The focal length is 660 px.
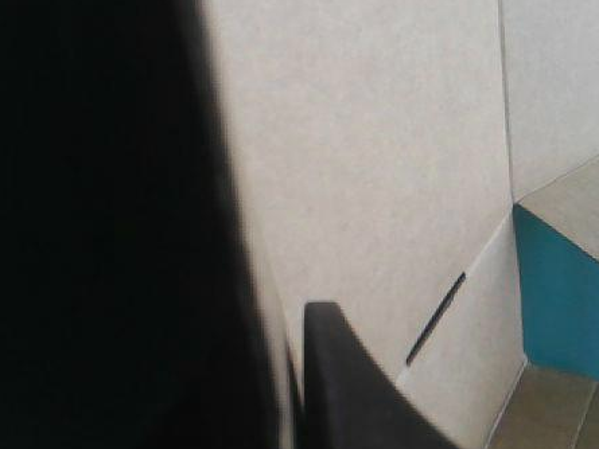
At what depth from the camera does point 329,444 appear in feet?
0.259

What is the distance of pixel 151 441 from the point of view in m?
0.078

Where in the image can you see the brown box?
(395, 90)

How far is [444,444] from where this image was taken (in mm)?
76

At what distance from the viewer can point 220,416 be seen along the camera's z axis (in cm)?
8.3
